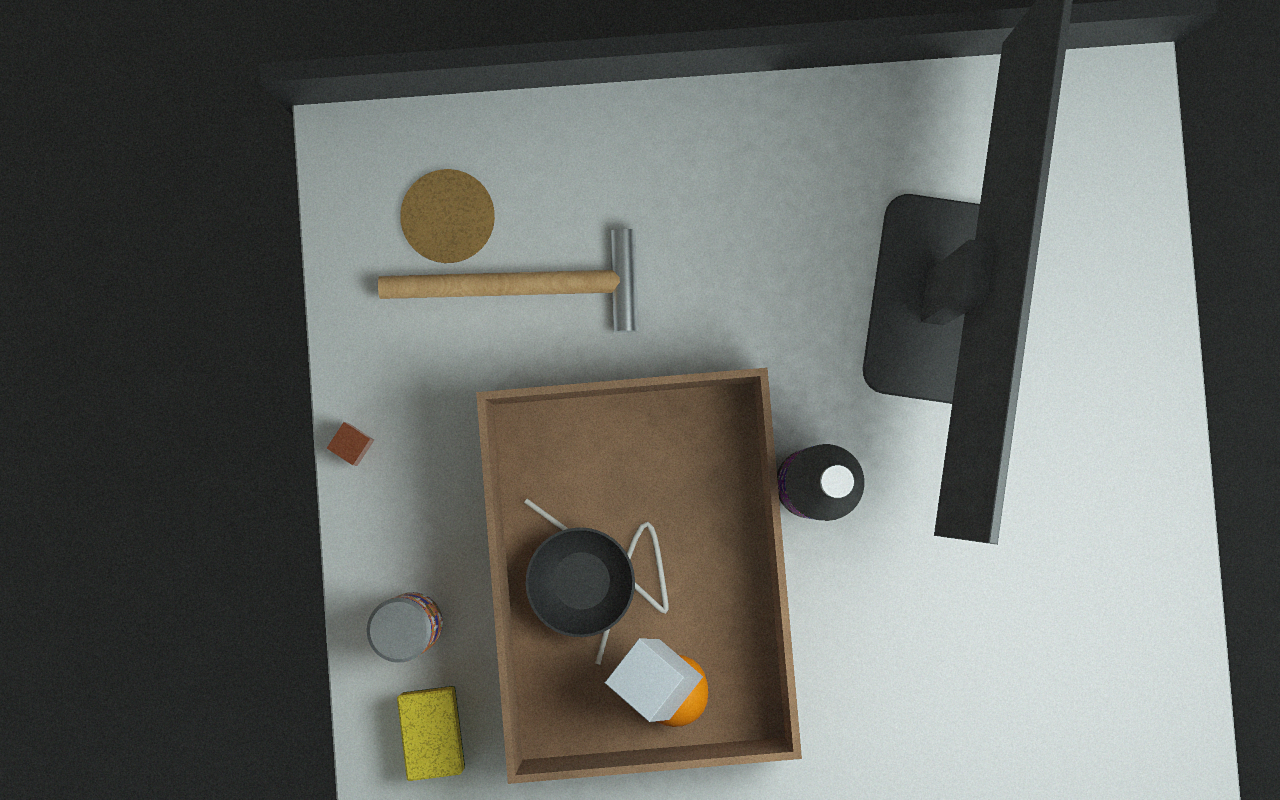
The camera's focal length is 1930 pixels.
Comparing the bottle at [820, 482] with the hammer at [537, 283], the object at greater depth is the hammer.
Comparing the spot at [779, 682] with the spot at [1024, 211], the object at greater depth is the spot at [779, 682].
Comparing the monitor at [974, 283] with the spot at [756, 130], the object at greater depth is the spot at [756, 130].
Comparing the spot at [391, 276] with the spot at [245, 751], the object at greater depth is the spot at [245, 751].
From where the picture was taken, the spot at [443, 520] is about 2.1m away.
